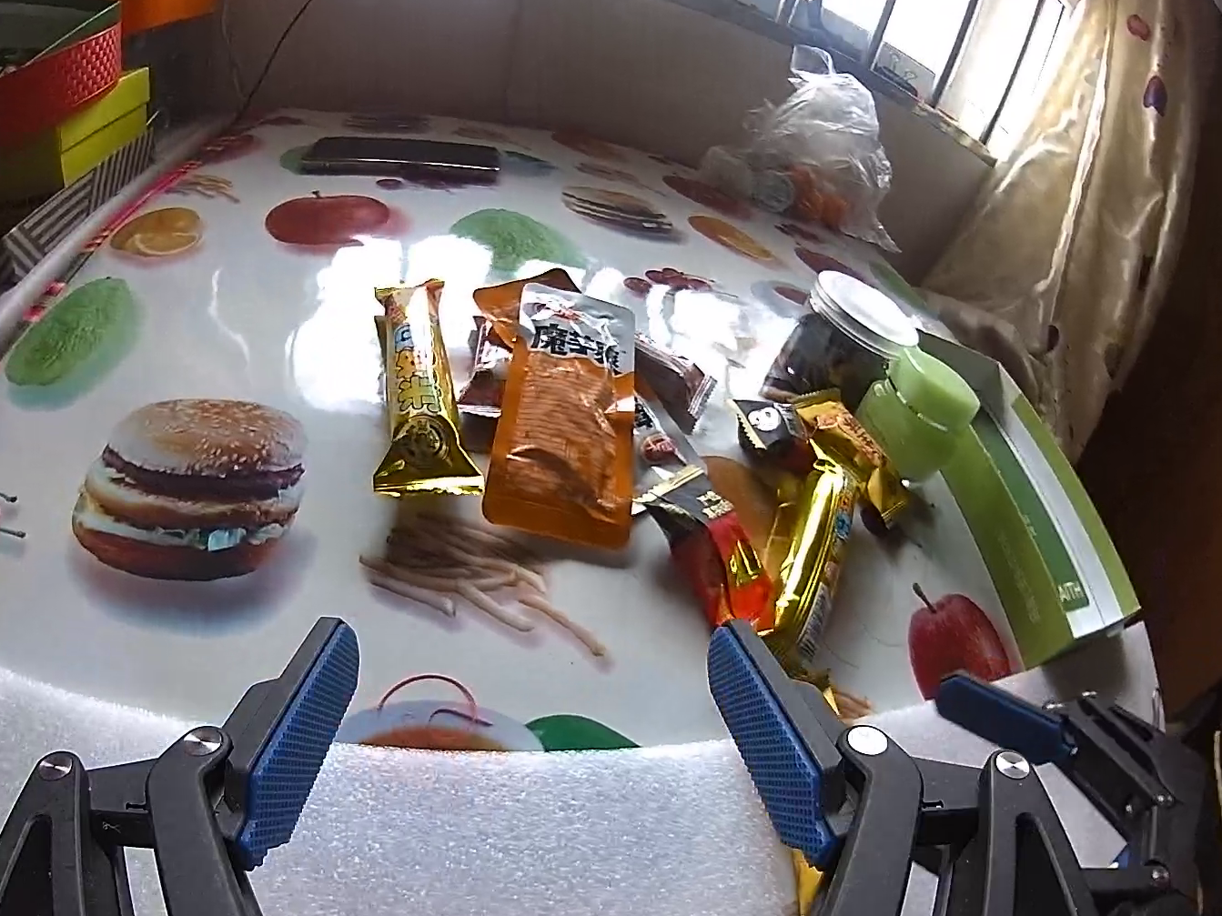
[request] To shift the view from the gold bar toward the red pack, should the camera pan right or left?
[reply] Right
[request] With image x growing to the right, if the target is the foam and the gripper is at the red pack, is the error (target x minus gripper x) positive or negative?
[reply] Negative
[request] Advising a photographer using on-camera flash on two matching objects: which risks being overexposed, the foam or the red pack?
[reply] The foam
